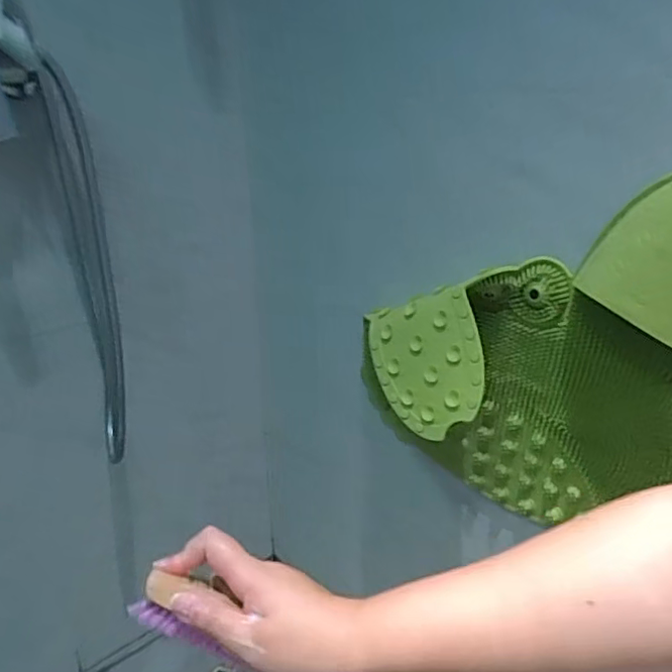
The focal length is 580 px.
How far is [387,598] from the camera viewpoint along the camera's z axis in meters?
0.38

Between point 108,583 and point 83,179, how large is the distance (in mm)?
703

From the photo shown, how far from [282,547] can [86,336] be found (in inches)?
25.64

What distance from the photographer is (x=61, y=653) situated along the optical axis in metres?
1.00

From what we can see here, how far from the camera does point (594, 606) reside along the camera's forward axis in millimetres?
338

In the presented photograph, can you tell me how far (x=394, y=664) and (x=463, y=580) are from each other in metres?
0.07

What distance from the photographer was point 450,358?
653mm

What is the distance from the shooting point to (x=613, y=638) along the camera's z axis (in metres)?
0.34

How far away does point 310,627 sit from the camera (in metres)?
0.36

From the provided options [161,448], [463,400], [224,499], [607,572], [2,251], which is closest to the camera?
[607,572]

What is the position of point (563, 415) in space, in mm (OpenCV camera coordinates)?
(250, 87, 642)

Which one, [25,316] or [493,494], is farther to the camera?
[25,316]

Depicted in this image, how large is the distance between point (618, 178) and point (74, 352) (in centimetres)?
78.0

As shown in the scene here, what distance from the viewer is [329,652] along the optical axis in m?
0.36

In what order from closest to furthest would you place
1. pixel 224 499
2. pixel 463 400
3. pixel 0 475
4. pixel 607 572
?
1. pixel 607 572
2. pixel 463 400
3. pixel 0 475
4. pixel 224 499

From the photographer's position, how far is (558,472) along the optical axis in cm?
67.1

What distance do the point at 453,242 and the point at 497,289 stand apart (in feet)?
0.35

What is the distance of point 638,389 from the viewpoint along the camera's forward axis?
0.57 meters

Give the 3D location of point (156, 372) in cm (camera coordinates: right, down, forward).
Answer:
(-31.1, 6.4, 101.4)

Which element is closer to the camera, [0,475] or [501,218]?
[501,218]

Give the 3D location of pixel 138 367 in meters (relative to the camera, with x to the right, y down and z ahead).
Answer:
(-0.335, 0.054, 0.993)

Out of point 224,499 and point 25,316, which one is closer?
point 25,316

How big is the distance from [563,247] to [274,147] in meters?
0.53
